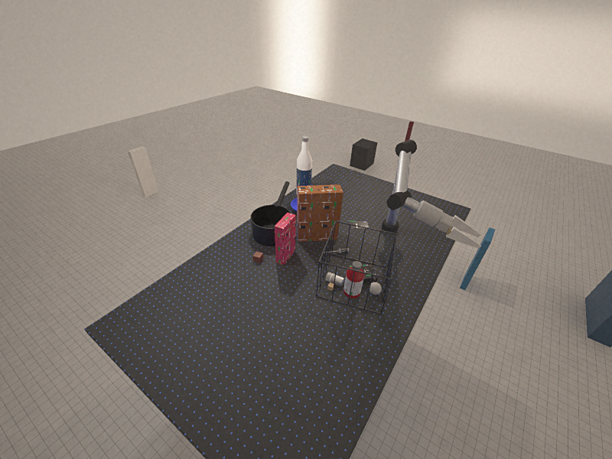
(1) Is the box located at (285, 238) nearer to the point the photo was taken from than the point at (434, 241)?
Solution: Yes.
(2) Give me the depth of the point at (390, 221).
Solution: 1.31 meters.
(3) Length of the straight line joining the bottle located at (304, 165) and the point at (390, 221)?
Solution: 0.48 meters.
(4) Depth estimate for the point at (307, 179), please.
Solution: 1.49 meters.
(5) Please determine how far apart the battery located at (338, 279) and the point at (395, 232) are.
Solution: 0.42 meters.
